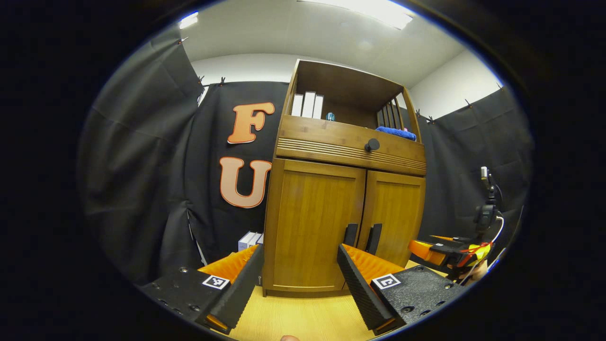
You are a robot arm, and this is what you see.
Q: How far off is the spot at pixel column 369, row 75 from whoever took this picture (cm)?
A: 56.8 cm.
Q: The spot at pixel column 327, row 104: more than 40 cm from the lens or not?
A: Yep.
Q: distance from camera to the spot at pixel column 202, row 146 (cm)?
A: 77.8 cm.
